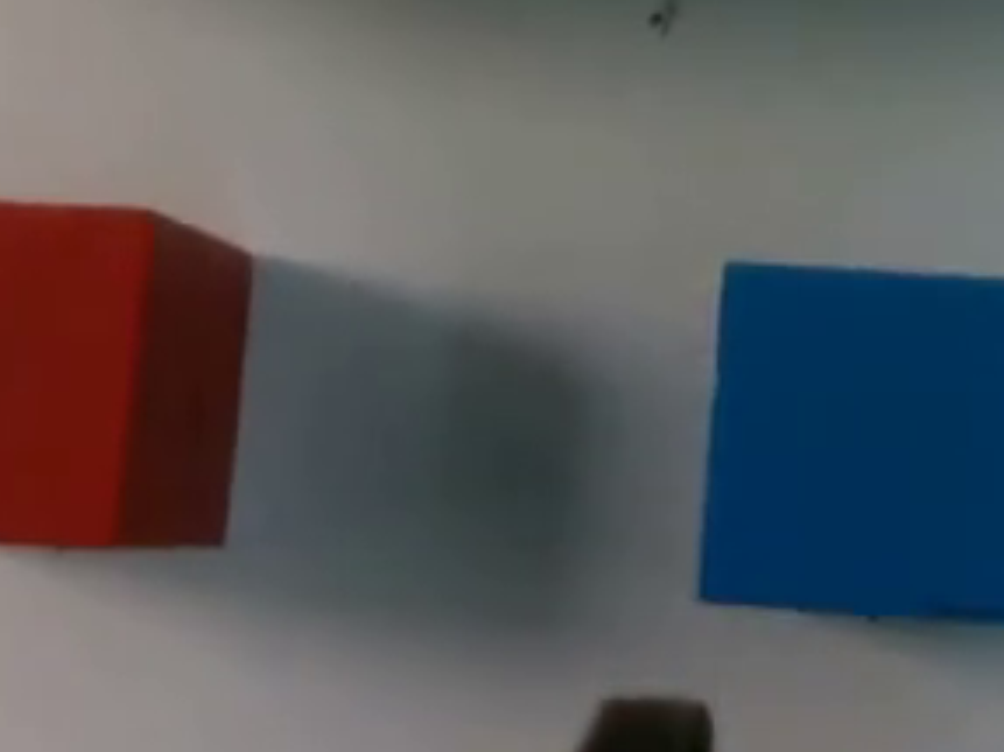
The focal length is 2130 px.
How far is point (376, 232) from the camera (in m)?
0.362
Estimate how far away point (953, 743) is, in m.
0.347
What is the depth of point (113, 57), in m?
0.367
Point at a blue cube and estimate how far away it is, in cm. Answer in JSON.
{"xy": [886, 438], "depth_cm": 30.3}
